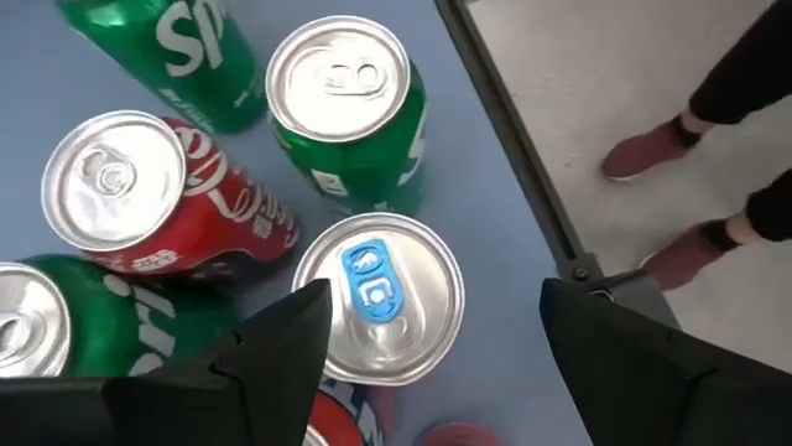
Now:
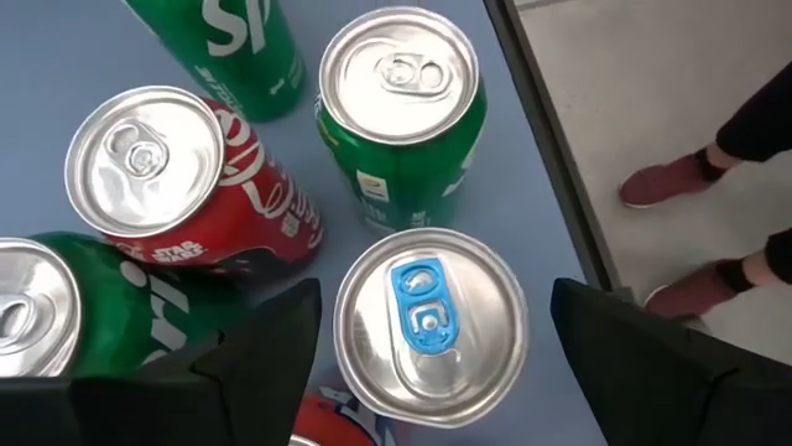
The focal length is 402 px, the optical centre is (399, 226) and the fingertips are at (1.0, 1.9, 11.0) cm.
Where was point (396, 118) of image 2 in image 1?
[340, 118]
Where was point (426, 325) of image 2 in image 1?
[374, 298]
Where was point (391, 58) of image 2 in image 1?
[330, 64]
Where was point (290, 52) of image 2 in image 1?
[250, 66]
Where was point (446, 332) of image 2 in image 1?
[393, 303]
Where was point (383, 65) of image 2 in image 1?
[322, 70]
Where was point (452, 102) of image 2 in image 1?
[389, 98]
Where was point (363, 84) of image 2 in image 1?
[307, 90]
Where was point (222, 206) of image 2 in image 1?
[189, 214]
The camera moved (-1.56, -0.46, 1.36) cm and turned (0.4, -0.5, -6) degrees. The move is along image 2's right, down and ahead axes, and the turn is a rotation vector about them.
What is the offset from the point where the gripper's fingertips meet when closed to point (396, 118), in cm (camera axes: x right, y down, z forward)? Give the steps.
In image 1: (340, 118)
Lens distortion: small
With the camera's turn undone = (340, 118) rotated by (-0.4, 0.5, 6) degrees = (355, 116)
Shift in x = 355 - 396 = -41 px
Pixels from centre = 355 - 399 = -44 px
Depth = (focal length × move right - pixels from centre × move ahead) / shift = (402 × (-1.56) - (-44) × 1.36) / (-41) = (-627.12 - (-59.84)) / (-41) = -567.28 / (-41) = 13.8 cm
Right of the camera = (x - centre x) × depth / focal length = (396 - 399) × 13.8 / 402 = -0.1 cm
Down from the camera = (y - centre y) × depth / focal length = (118 - 226) × 13.8 / 402 = -3.7 cm
Offset = (right, down, depth) - fingertips = (-0.1, -3.7, 13.8) - (1.0, 1.9, 11.0) = (-1.1, -5.6, 2.8) cm
Would the fingertips close on that exact spot? no
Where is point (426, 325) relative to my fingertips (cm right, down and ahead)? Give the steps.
In image 1: (374, 298)
Lens distortion: small
With the camera's turn undone = (374, 298) rotated by (-0.4, 0.5, 6) degrees = (370, 298)
Shift in x = 370 - 426 = -56 px
Pixels from centre = 370 - 399 = -29 px
Depth = (focal length × move right - pixels from centre × move ahead) / shift = (402 × (-1.56) - (-29) × 1.36) / (-56) = (-627.12 - (-39.44)) / (-56) = -587.68 / (-56) = 10.5 cm
Right of the camera = (x - centre x) × depth / focal length = (426 - 399) × 10.5 / 402 = 0.7 cm
Down from the camera = (y - centre y) × depth / focal length = (325 - 226) × 10.5 / 402 = 2.6 cm
Offset = (right, down, depth) - fingertips = (0.7, 2.6, 10.5) - (1.0, 1.9, 11.0) = (-0.3, 0.7, -0.5) cm
Would the fingertips close on that exact spot? yes
